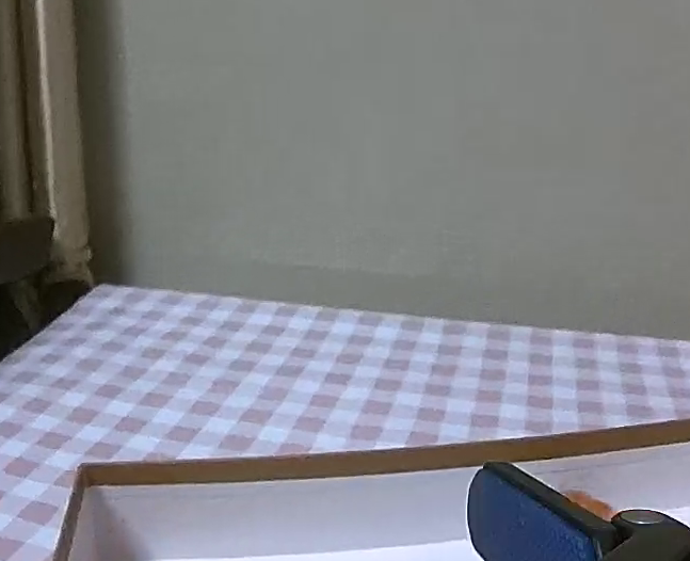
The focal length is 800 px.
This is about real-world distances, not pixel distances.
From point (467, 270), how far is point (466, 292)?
1.7cm

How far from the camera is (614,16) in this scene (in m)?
0.517

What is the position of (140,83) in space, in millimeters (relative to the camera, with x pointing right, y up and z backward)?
(-162, 159, -616)

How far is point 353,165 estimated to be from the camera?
596mm

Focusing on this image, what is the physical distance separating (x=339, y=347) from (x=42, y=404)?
19.1cm

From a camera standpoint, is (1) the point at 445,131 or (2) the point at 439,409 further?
(1) the point at 445,131

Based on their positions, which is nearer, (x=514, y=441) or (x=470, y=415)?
(x=514, y=441)

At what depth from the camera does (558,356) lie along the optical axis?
505 millimetres

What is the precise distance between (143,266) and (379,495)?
0.418 meters

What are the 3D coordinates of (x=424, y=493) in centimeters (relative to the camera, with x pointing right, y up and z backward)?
(3.3, -8.3, -30.5)

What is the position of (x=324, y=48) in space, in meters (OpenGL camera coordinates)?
(-0.012, 0.171, -0.575)

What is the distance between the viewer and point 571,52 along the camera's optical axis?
0.533 metres

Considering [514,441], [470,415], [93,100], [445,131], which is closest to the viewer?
[514,441]

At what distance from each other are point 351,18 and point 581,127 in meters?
0.184

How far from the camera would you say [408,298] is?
614mm

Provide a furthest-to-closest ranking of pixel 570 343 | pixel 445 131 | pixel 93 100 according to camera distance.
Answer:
pixel 93 100 → pixel 445 131 → pixel 570 343

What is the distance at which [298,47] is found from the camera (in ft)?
1.900

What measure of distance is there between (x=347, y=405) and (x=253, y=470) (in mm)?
148

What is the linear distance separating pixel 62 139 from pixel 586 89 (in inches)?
15.65

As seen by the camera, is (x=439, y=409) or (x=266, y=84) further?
(x=266, y=84)

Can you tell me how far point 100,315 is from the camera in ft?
1.837

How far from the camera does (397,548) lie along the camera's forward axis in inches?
12.18

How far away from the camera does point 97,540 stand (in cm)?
27.8
